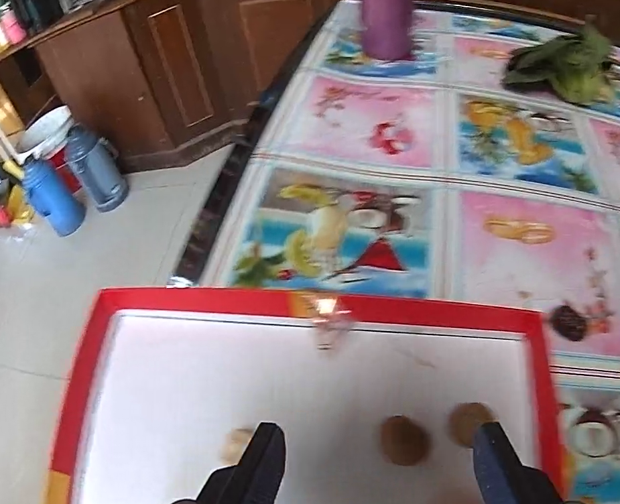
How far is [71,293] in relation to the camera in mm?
1287

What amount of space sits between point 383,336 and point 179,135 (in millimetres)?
1470

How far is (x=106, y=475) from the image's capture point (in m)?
0.191

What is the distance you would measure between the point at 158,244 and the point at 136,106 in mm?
525

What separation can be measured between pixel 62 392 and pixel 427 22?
51.49 inches

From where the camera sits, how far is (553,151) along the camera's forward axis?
1.051ft

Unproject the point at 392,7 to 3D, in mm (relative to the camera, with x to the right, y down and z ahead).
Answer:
(76, -274, 391)

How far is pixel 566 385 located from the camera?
0.652 feet

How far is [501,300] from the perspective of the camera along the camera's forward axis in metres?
0.241

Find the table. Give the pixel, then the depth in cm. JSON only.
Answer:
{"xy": [516, 263], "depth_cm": 25.6}

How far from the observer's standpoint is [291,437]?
19.4cm

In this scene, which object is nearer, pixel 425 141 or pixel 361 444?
pixel 361 444

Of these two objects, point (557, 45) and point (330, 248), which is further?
point (557, 45)

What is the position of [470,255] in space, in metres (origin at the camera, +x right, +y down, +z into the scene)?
(0.107, 0.000, 0.265)

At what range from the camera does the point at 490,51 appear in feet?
1.448

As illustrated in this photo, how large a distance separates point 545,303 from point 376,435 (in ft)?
0.466

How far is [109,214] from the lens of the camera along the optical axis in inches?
58.71

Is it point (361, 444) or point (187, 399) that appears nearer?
point (361, 444)
